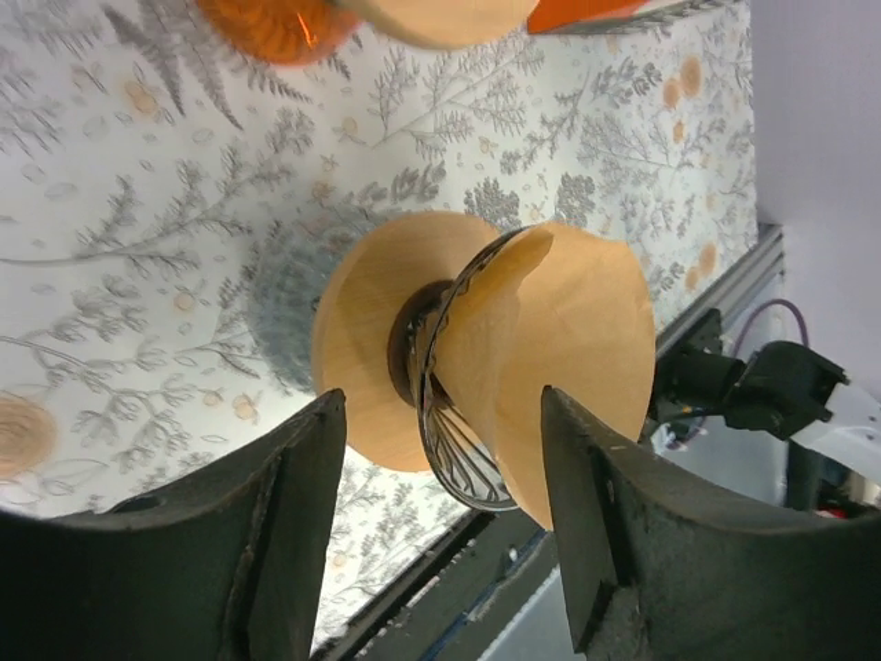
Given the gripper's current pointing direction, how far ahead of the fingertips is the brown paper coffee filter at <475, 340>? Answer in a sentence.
The forward offset of the brown paper coffee filter at <475, 340> from the gripper's fingertips along the gripper's pointing direction is 2.6 centimeters.
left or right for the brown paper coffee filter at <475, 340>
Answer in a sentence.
From the hand's current position, the brown paper coffee filter at <475, 340> is to the right.
